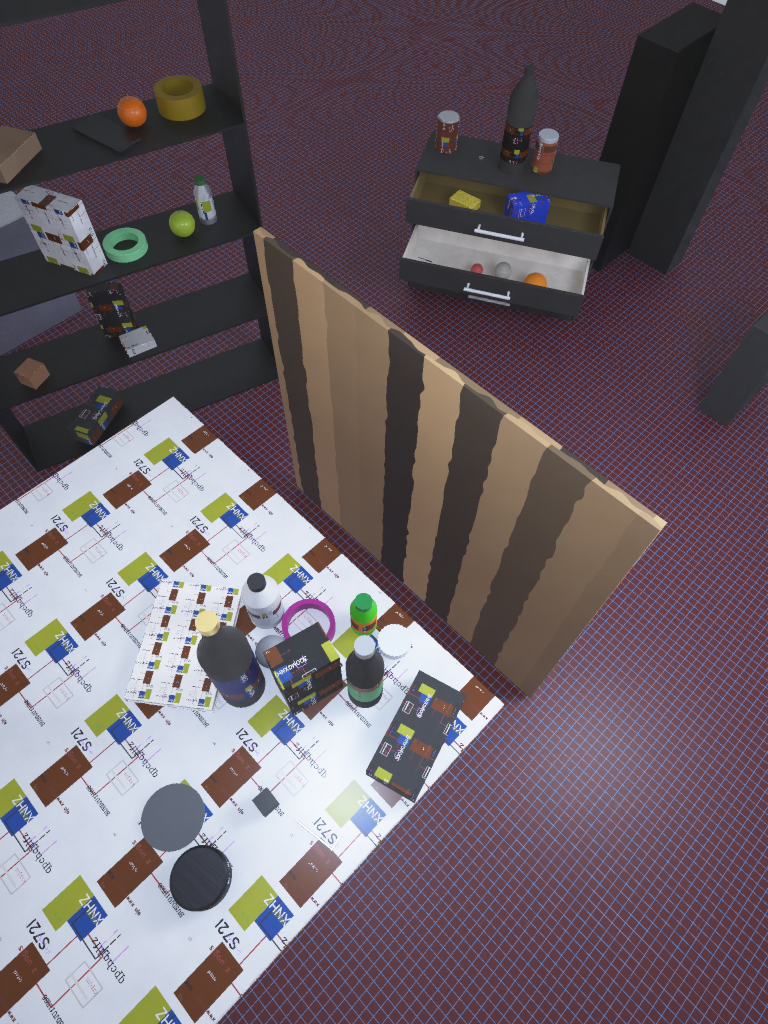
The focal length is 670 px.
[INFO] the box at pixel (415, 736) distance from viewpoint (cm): 106.6
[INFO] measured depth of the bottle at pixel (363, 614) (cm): 112.3
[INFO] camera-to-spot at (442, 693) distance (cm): 110.2
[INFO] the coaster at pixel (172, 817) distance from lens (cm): 103.4
